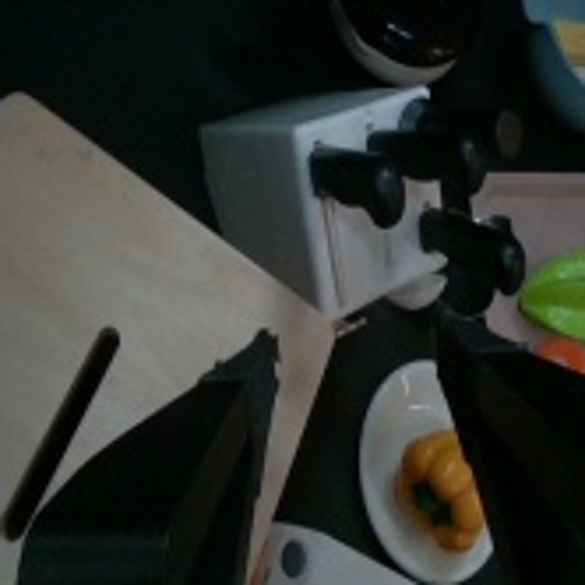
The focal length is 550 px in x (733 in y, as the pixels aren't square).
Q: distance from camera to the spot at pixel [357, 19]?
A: Roughly 13.5 inches.
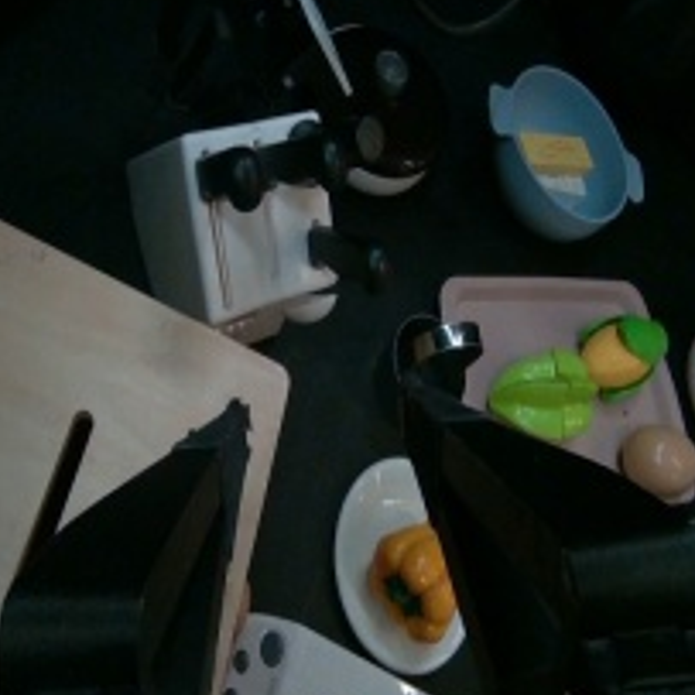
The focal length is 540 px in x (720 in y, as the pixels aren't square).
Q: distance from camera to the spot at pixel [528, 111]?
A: Roughly 17.1 inches.
